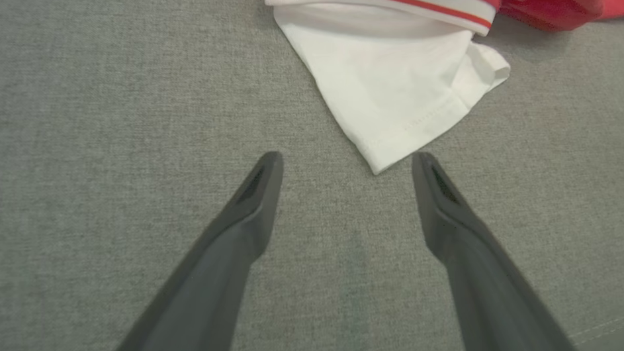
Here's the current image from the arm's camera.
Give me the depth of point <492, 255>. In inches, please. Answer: approx. 2.6 inches
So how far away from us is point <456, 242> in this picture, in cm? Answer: approx. 7.3 centimetres
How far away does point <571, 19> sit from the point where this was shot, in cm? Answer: approx. 19.6 centimetres
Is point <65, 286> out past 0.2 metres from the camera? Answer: no
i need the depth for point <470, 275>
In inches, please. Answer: approx. 2.6 inches
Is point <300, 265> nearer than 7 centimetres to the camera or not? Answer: no
